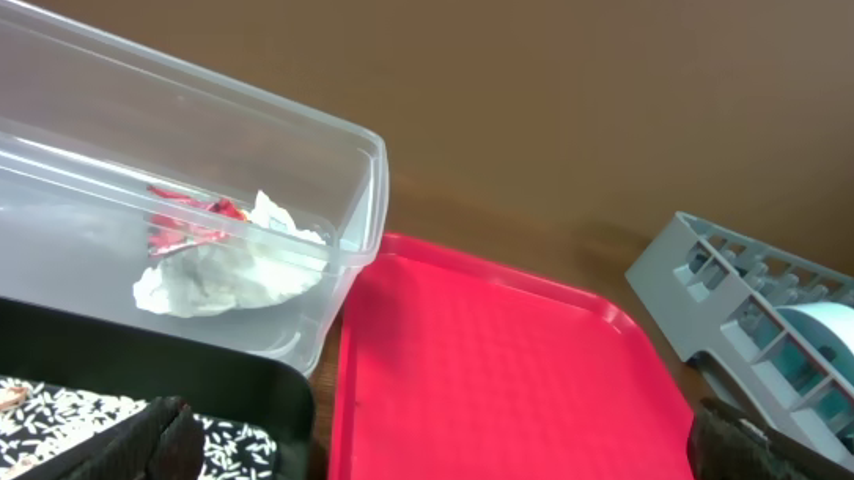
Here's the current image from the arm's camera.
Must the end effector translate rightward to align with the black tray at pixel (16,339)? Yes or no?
No.
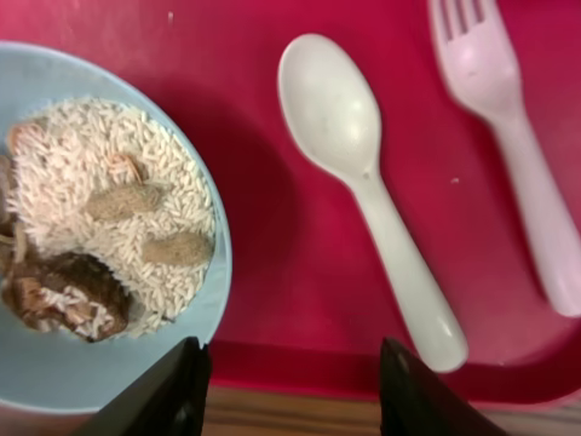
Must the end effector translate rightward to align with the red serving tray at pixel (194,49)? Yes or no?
No.
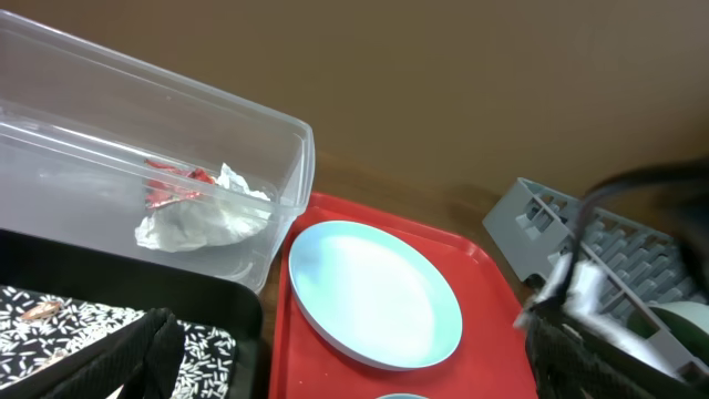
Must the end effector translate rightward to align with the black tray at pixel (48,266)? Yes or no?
No.
